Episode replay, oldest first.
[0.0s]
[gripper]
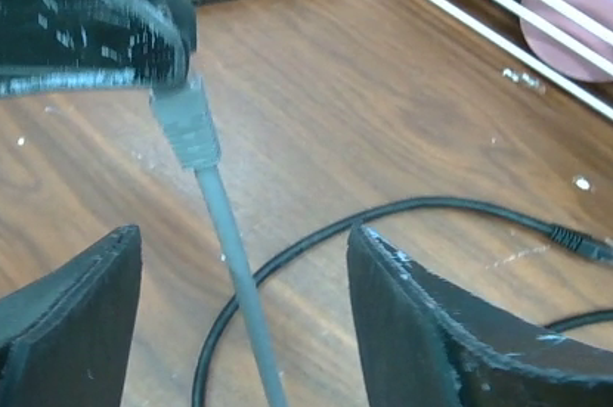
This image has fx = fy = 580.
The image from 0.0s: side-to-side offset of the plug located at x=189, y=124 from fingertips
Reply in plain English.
I'd say 0.013 m to the left.
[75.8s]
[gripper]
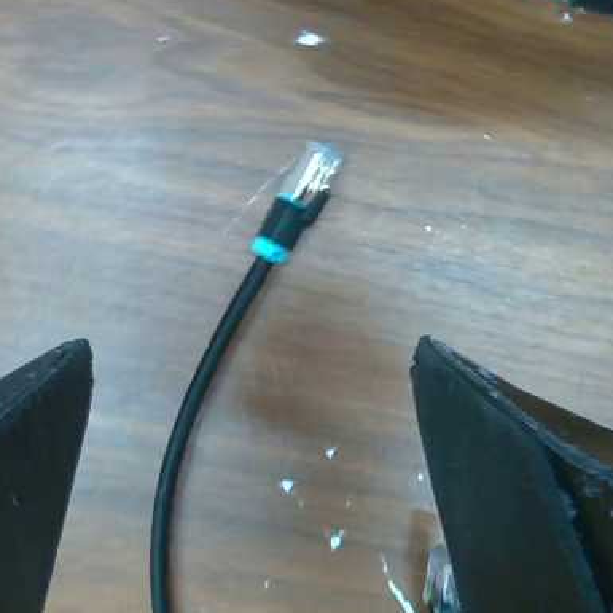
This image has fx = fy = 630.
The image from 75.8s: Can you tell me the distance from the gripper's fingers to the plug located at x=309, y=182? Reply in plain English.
About 0.093 m straight-line.
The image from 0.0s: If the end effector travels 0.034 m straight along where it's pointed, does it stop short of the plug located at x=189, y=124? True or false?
False
